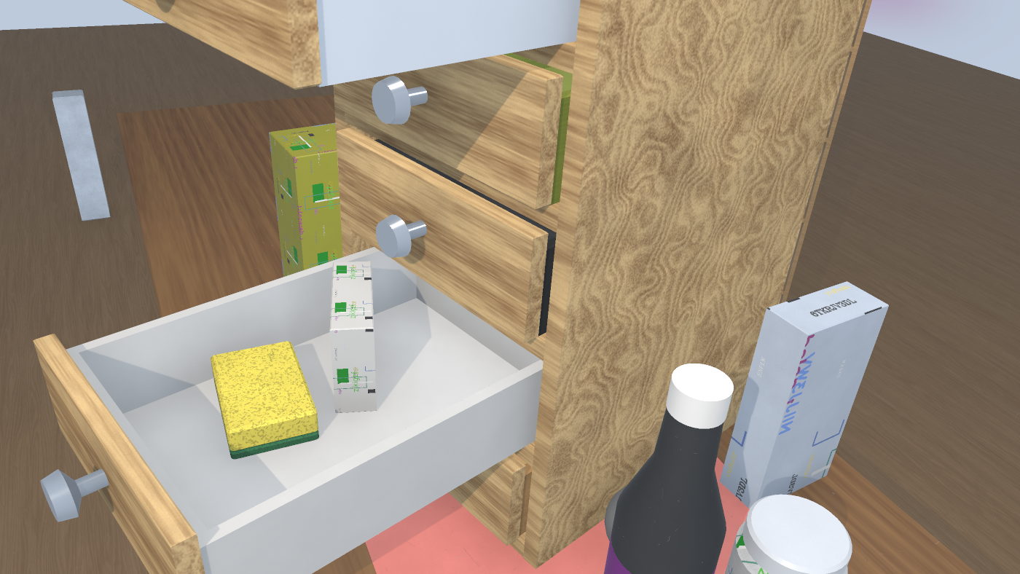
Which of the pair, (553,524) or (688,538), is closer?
(688,538)

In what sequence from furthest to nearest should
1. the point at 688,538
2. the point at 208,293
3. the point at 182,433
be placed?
the point at 208,293
the point at 182,433
the point at 688,538

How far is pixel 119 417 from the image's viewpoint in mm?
438

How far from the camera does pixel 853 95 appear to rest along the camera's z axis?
13.431 ft

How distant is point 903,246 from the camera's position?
2604 mm

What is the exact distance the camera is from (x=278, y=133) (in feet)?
2.385

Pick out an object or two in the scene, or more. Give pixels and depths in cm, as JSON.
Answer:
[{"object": "bottle", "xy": [677, 485], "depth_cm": 40.0}]

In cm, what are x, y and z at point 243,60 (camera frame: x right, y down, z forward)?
(-10.9, -9.2, 32.2)

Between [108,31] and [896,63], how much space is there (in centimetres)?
452.1

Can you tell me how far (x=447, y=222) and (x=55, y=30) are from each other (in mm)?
4635

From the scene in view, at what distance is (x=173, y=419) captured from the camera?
0.524 meters

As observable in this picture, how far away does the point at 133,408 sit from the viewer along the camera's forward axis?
1.735 feet

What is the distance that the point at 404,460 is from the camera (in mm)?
444

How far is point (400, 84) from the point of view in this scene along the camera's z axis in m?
0.446

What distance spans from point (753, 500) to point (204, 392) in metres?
0.422

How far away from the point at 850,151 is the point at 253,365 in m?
3.311

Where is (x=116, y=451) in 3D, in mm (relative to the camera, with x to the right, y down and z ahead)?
(-199, 83, 398)

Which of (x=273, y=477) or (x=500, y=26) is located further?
(x=273, y=477)
